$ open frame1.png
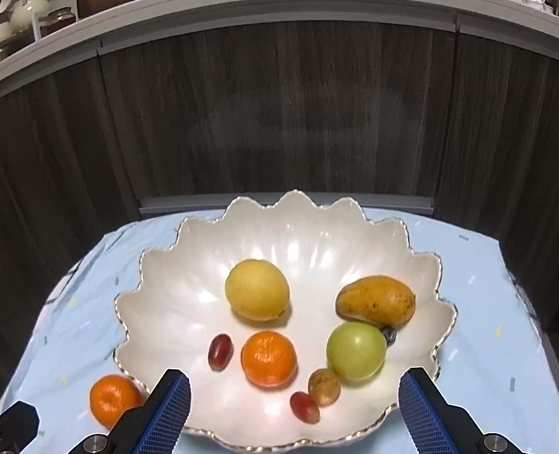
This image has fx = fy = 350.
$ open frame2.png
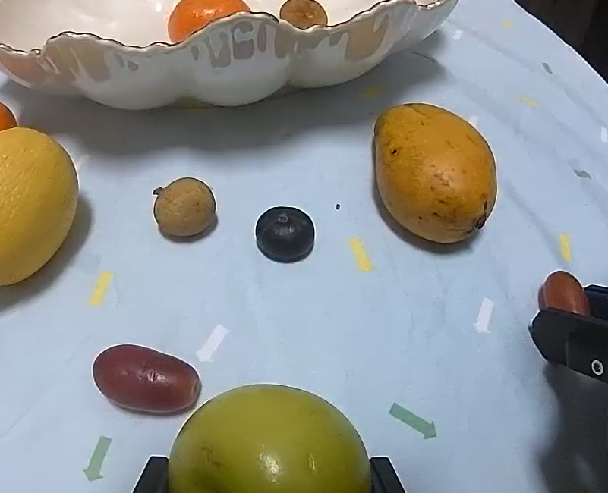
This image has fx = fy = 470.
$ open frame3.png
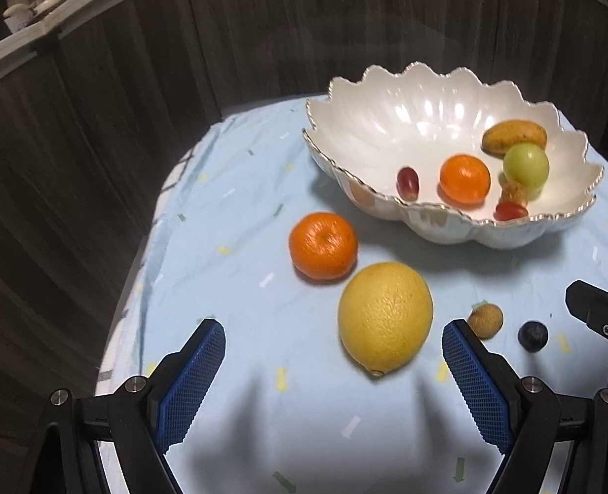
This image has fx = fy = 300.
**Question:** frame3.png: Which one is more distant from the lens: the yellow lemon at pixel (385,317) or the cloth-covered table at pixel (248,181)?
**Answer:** cloth-covered table

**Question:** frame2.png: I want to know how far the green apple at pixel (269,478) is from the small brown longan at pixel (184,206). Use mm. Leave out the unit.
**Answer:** 108

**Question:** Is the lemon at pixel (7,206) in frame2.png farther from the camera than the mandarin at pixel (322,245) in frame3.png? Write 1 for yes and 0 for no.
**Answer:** 0

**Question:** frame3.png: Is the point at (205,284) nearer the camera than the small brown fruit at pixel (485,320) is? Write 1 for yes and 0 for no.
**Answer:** 0

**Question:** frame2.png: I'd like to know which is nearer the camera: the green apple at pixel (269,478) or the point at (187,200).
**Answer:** green apple at pixel (269,478)

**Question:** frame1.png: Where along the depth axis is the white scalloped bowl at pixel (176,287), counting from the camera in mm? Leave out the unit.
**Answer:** 338

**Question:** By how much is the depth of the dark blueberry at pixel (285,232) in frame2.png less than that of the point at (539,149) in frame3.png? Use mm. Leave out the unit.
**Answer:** 41

